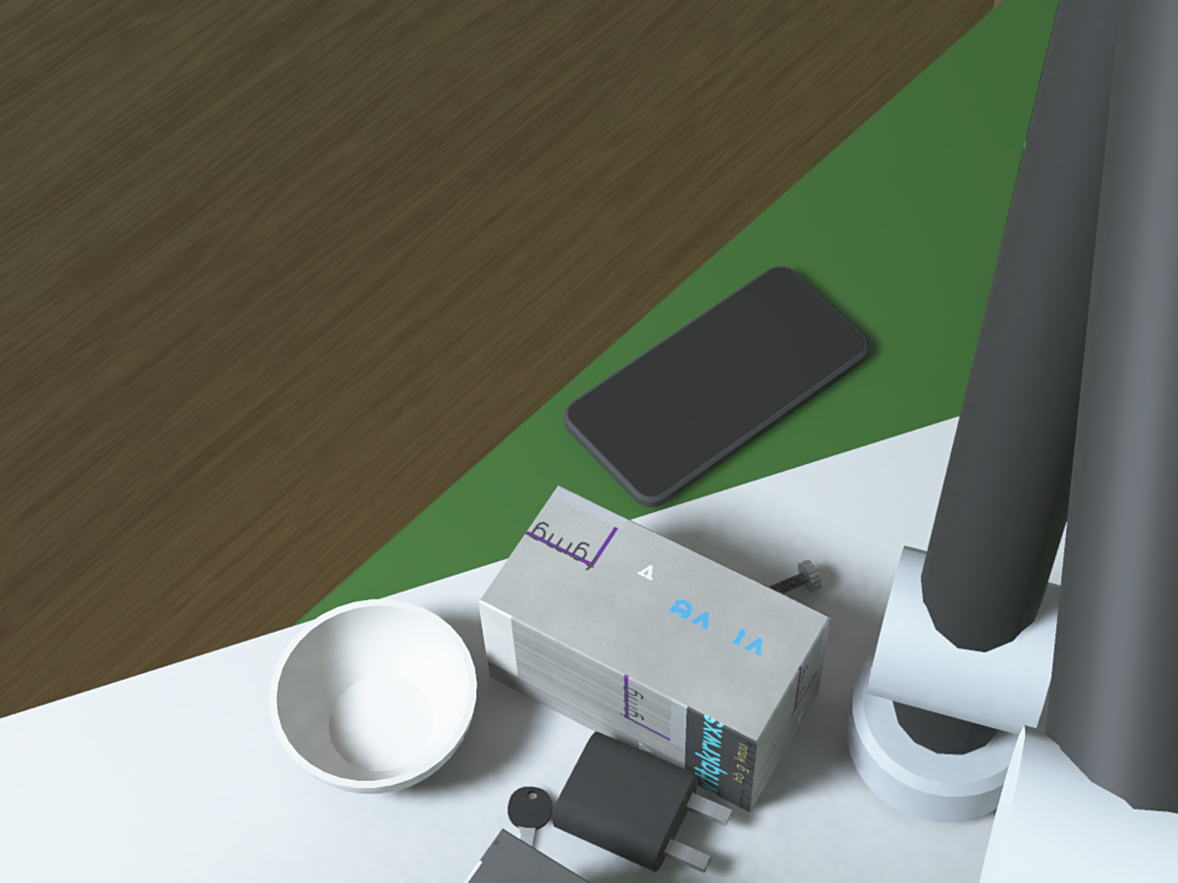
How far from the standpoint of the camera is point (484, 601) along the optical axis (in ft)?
2.67

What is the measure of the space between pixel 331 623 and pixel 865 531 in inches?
9.62

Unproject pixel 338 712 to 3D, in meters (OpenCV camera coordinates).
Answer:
(-0.108, 0.117, 0.861)

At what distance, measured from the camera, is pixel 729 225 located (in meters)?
1.82

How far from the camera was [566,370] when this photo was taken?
5.721ft

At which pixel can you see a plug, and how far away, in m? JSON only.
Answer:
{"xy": [633, 805], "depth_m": 0.814}

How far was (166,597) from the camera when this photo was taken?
4.793 feet

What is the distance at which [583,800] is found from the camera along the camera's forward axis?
816mm

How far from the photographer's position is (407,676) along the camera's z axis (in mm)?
868

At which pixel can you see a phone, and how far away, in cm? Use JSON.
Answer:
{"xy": [715, 386], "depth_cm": 94.3}

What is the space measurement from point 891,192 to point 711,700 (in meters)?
0.34

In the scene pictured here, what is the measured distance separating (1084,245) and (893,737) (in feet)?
0.89

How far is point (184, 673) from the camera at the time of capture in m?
0.88

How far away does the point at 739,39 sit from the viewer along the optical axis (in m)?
1.62

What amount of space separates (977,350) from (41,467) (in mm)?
749

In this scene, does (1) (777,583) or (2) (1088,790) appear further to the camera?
(1) (777,583)

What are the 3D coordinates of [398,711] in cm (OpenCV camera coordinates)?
(-8.2, 11.6, 86.0)

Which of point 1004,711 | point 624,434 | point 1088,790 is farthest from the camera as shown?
point 624,434

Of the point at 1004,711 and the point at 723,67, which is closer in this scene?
the point at 1004,711
